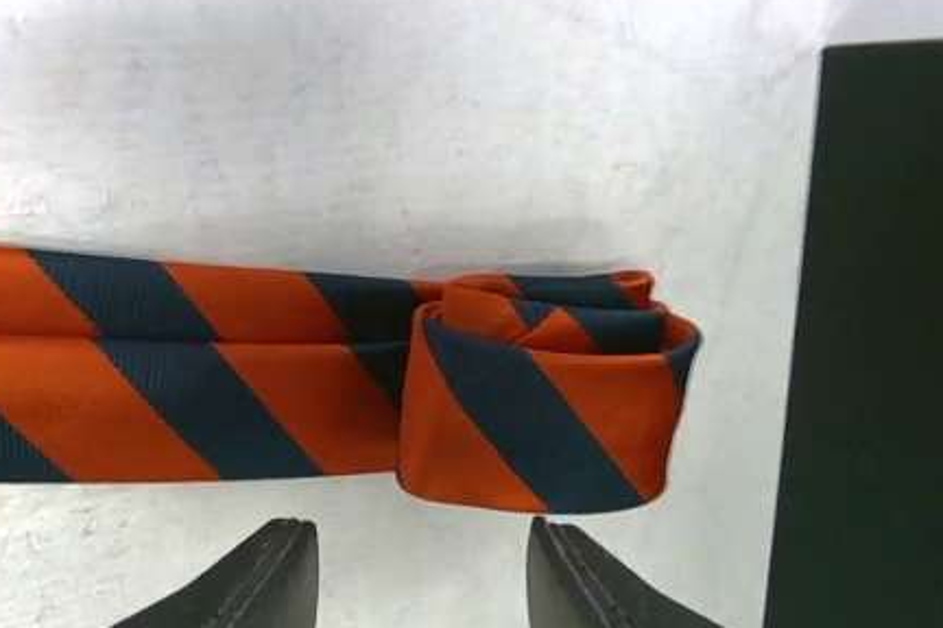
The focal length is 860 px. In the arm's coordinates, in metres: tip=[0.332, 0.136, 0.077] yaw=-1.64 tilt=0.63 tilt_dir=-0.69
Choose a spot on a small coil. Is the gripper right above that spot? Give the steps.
Small coil: pixel (548, 397)
Spot straight below the gripper: (308, 412)
Offset right in the picture ≈ 0.041 m
Offset up in the picture ≈ 0.010 m
Picture right, in the arm's axes = (cos(yaw), sin(yaw)) = (cos(-1.64), sin(-1.64)) = (-0.069, -0.998)
Picture up, in the arm's axes = (-sin(yaw), cos(yaw)) = (0.998, -0.069)
Move = offset right * picture right + offset up * picture up = 0.041 * (-0.069, -0.998) + 0.010 * (0.998, -0.069) = (0.007, -0.042) m
New position = tip + move = (0.332, 0.136) + (0.007, -0.042) = (0.339, 0.094) m
Length of the move = sqrt(0.007^2 + (-0.042)^2) = 0.043 m
Lined up (within 0.02 m)? 0.043 >= 0.02, so no
